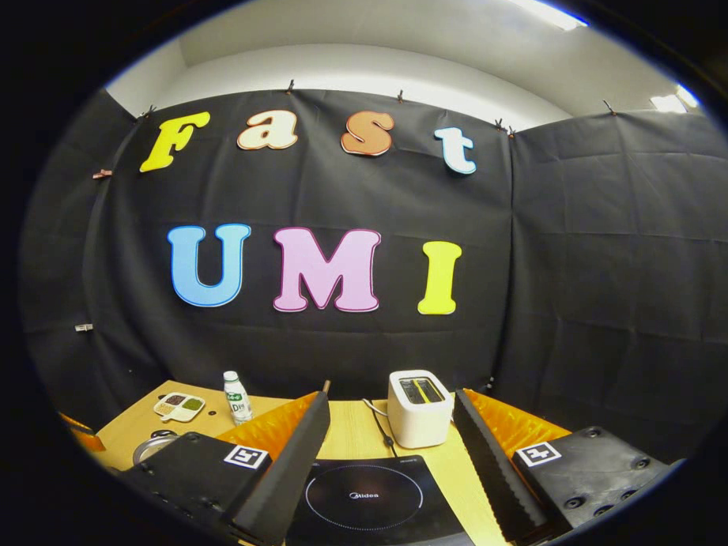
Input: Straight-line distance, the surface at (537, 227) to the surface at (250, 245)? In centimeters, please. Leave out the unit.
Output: 117.5
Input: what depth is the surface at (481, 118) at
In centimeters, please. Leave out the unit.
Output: 105.3
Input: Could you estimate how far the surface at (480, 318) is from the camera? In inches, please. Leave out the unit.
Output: 39.2
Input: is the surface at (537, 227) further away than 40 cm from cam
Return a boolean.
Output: true
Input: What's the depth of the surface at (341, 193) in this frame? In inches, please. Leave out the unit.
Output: 35.4
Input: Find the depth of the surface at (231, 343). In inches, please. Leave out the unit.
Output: 32.5
